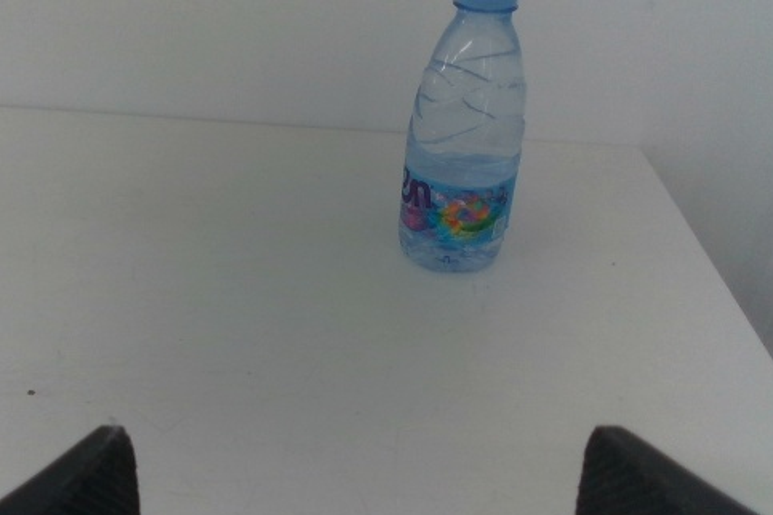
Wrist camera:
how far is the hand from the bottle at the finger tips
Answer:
About 11.9 inches
